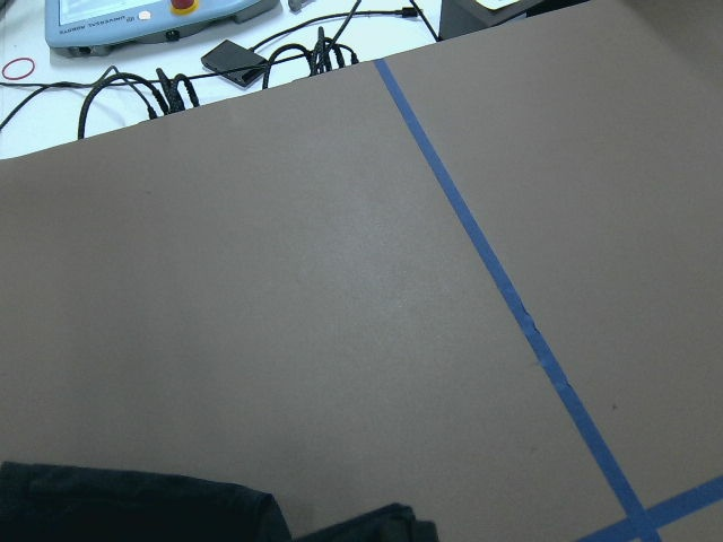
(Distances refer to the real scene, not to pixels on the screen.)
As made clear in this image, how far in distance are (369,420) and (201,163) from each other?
244 mm

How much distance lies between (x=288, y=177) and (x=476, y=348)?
19.2 cm

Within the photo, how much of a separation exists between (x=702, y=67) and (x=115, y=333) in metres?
0.52

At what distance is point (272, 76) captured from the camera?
61.9cm

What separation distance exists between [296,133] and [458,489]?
29.2cm

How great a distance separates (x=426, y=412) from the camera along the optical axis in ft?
1.00

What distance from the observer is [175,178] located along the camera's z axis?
0.41m

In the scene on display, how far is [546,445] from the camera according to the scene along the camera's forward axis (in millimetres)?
292

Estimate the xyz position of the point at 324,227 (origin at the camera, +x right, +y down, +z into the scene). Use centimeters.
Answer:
(-2.8, -3.0, 37.7)

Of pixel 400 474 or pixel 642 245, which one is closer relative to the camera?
pixel 400 474

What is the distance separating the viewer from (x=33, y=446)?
303mm

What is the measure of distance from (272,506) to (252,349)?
3.69 inches

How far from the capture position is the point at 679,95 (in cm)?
43.3

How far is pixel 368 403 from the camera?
308 millimetres

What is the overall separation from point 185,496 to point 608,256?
302 mm

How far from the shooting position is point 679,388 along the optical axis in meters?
0.30

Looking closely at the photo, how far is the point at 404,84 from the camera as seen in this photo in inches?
17.84

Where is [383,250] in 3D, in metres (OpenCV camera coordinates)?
(0.014, -0.013, 0.364)

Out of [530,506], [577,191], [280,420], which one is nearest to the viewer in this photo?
[530,506]

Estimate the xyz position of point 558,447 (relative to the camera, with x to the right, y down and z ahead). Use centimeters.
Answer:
(10.9, 9.9, 29.1)

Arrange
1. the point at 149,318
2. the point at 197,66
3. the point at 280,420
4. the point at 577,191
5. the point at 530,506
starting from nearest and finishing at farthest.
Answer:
the point at 530,506 → the point at 280,420 → the point at 149,318 → the point at 577,191 → the point at 197,66

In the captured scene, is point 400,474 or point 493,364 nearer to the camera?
point 400,474

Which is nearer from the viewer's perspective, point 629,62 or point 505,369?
point 505,369
